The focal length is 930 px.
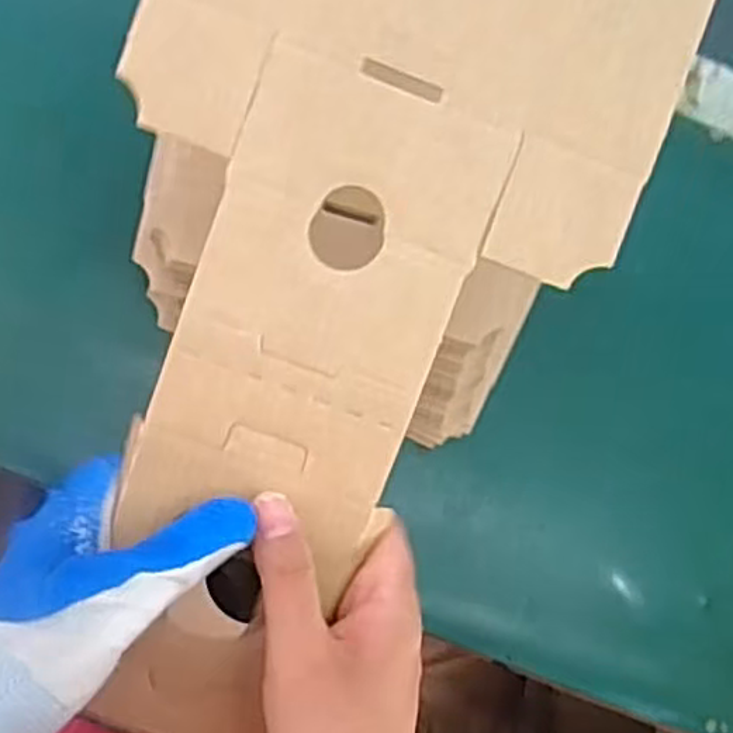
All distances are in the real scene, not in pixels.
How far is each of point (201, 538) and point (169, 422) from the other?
4.6cm

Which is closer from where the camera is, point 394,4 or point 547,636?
point 394,4

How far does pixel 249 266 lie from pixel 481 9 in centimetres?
12.3

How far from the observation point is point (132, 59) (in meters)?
0.337

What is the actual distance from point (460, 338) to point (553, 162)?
0.156 metres

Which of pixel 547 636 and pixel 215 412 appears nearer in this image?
pixel 215 412

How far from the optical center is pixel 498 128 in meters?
0.358

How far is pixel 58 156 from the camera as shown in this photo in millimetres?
559

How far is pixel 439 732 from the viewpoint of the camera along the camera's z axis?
1.225 meters

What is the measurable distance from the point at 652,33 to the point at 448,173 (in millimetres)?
89

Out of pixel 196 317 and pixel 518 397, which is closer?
pixel 196 317

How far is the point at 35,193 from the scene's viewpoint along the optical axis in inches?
21.80

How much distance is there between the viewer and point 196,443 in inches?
13.20

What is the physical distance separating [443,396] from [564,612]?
15.9cm

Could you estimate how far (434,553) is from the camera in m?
0.560

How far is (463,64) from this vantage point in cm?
35.8

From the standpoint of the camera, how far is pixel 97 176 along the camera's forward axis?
0.563m

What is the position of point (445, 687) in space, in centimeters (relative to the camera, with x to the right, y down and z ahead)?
(10.5, 43.8, 123.5)

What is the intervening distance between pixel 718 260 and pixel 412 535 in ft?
0.876

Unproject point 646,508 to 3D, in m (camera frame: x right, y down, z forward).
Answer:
(0.172, 0.092, 0.601)

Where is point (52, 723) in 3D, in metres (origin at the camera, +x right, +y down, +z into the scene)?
(-0.103, 0.117, 0.282)
